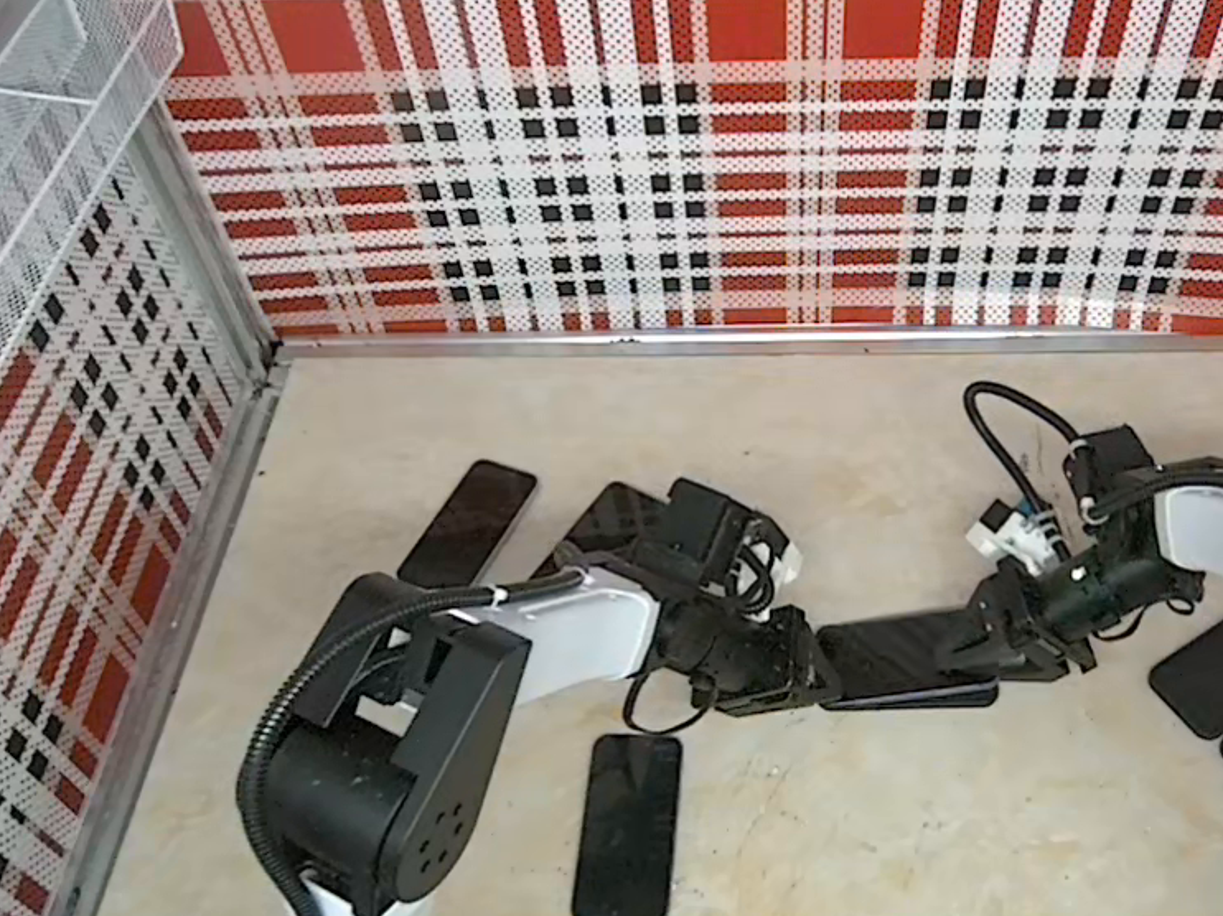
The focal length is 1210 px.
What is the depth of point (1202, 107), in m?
1.075
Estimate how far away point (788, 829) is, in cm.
91.2
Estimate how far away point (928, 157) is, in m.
1.131
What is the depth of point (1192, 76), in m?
1.053
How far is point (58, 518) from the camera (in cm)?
94.9
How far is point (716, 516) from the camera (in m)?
0.821
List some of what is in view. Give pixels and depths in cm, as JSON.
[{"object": "black smartphone", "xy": [623, 875], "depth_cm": 88.3}]
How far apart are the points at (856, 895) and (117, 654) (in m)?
0.657
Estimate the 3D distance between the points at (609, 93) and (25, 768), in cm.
70.9
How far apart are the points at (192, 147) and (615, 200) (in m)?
0.379
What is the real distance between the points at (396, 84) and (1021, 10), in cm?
53.8
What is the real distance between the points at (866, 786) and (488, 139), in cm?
65.9
